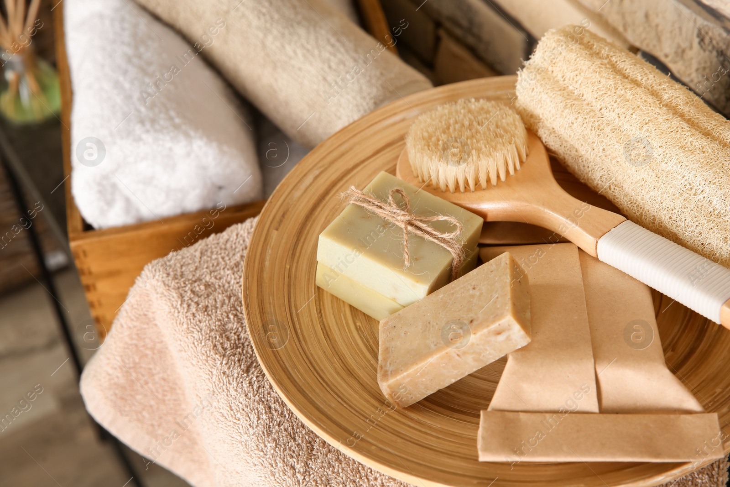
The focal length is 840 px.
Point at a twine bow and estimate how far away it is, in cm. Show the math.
Position in the image: (412, 224)
Edges: (350, 187), (463, 255)
Size in the image = √((463 - 350)² + (255 - 187)²) = 132 px
Actual size ≈ 6.5 cm
Depth = focal length × actual size / size in the image = 840 × 6.5 / 132 = 41.4 cm
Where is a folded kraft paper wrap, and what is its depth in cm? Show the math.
Position in the image: (618, 375)
Edges: (509, 248), (649, 461)
Size in the image = √((649 - 509)² + (461 - 248)²) = 255 px
Actual size ≈ 11.2 cm
Depth = focal length × actual size / size in the image = 840 × 11.2 / 255 = 36.9 cm
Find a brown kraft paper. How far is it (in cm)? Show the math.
Position in the image: (598, 437)
Edges: (480, 437), (725, 437)
Size in the image = 725 - 480 = 245 px
Actual size ≈ 10.4 cm
Depth = focal length × actual size / size in the image = 840 × 10.4 / 245 = 35.7 cm
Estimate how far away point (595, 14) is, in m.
0.566
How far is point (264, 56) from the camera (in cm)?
57.8
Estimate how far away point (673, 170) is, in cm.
41.3
